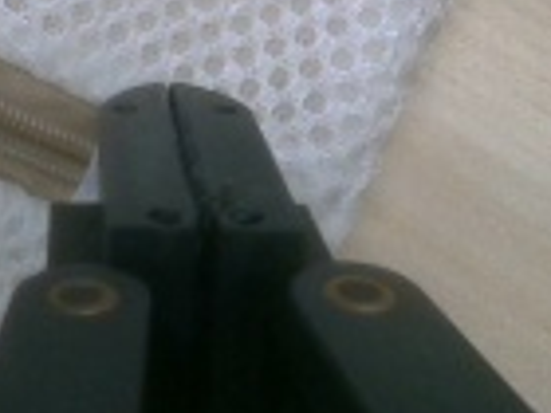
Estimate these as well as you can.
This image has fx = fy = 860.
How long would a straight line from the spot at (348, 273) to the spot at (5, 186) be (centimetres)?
roughly 5.4 cm
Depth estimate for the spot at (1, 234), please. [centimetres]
roughly 10.5 cm
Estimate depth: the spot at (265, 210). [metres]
roughly 0.071 m
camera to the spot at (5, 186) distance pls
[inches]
roughly 4.2 in
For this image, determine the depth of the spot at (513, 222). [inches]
roughly 4.6 in
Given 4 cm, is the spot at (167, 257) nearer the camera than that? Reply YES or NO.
NO
